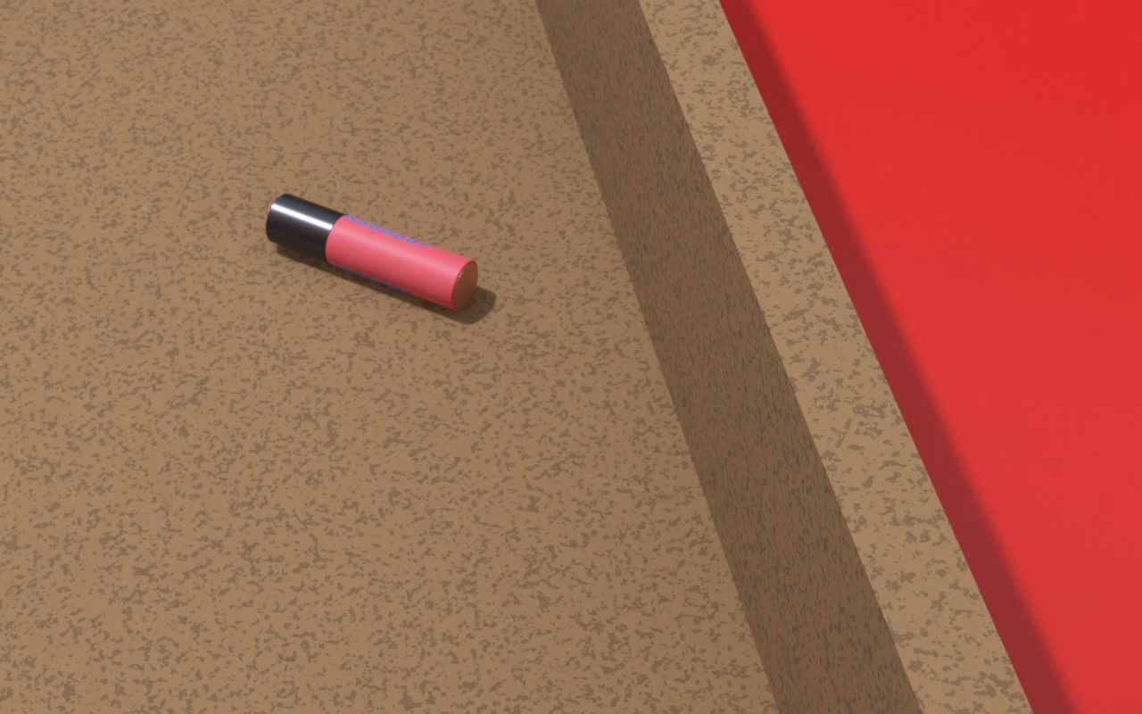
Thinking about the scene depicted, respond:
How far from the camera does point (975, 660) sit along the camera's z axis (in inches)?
10.91

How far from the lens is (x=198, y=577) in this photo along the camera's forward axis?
0.380 m

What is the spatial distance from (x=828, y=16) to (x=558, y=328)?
0.120m

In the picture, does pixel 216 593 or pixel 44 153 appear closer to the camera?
pixel 216 593

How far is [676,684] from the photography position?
36.2 centimetres

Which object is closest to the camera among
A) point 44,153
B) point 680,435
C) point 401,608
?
point 401,608

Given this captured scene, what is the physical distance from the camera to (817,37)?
48.9cm

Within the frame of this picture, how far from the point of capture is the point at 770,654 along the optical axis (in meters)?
0.357

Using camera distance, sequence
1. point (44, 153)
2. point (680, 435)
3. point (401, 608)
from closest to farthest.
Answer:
point (401, 608), point (680, 435), point (44, 153)

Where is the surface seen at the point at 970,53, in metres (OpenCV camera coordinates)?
(0.090, -0.068, 0.484)

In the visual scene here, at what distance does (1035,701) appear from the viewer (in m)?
0.362

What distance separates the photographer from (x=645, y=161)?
1.293ft

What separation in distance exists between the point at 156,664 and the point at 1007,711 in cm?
15.8

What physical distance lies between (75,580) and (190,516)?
0.024m

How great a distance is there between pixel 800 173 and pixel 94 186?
149 millimetres

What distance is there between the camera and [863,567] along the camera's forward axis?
28.8 cm

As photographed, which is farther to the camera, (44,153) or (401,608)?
(44,153)

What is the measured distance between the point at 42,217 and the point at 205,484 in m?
0.085

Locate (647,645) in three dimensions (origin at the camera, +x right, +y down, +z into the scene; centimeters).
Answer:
(1.3, 4.9, 36.8)

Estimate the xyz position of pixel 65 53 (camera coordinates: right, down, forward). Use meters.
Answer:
(-0.114, -0.068, 0.484)

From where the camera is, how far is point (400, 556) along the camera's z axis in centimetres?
38.3

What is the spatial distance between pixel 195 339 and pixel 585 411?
0.079 meters
